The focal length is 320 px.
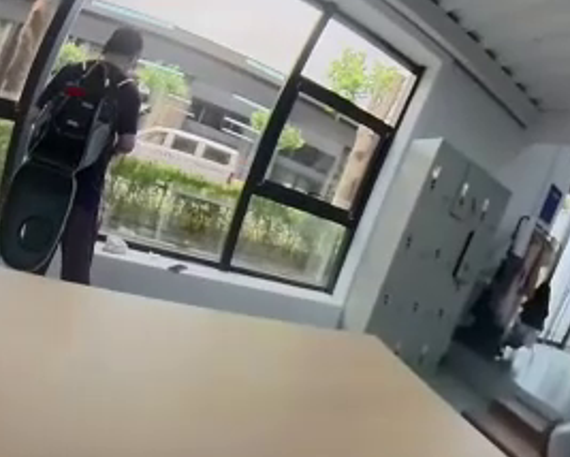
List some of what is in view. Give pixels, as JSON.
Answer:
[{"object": "person", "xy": [77, 146]}, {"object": "window", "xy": [270, 178]}]

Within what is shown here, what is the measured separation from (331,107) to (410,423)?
2.325 meters

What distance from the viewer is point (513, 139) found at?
2.485m

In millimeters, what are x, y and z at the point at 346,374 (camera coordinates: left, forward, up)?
(-114, 631, -305)

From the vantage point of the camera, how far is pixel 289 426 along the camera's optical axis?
1.426ft

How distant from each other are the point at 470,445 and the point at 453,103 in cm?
255.8

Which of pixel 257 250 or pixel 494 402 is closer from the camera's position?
pixel 494 402

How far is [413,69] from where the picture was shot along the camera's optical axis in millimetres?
2462

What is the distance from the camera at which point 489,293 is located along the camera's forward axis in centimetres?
252.7

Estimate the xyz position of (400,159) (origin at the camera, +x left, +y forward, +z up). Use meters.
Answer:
(-0.808, 2.329, 0.542)

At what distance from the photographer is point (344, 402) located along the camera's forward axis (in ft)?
1.713

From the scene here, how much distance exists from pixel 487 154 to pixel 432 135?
621 mm

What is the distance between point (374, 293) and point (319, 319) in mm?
561

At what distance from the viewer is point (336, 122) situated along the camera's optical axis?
2.486 m

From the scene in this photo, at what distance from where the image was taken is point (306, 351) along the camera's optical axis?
0.701 metres

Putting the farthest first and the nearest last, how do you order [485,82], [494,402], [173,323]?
[485,82]
[494,402]
[173,323]

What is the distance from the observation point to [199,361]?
0.562 metres
